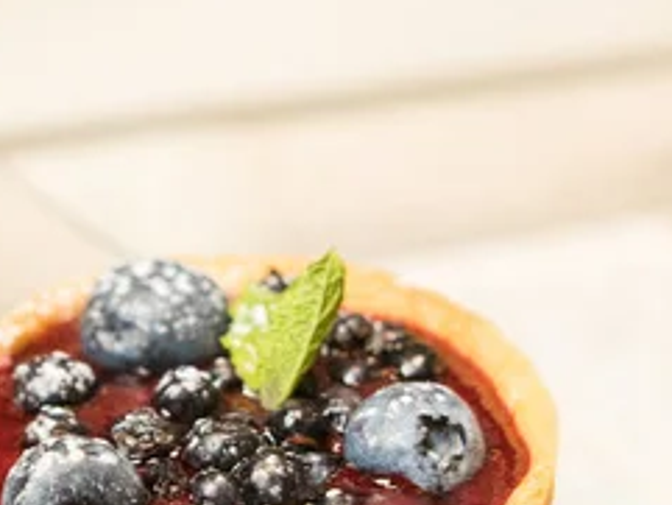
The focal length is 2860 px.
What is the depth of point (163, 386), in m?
0.39
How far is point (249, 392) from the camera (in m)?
0.39
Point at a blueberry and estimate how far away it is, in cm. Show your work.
Position in the image: (73, 498)
Edges: (4, 503), (146, 492)
Span in pixels = sqrt((146 - 4)^2 + (503 - 492)^2) = 142 px
Actual span: about 1.8 cm
Depth = focal length * actual span / span in pixels = 2860 * 1.8 / 142 = 36.3 cm
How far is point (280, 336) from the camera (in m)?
0.38
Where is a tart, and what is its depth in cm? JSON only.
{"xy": [241, 498], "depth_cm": 36.9}
